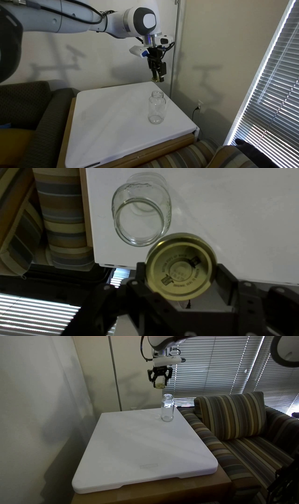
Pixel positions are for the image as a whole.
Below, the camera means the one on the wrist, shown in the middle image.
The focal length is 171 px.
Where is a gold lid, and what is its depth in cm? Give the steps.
Pixel: (180, 287)
Opposite edges: (146, 262), (213, 273)
Apparent size = √((213 - 146)² + (273 - 262)²) = 68 px
True size ≈ 6.2 cm
Distance = focal length × true size / apparent size = 171 × 6.2 / 68 = 15.6 cm
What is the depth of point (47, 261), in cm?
51.6
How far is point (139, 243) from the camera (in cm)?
22.0
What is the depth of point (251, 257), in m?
0.411
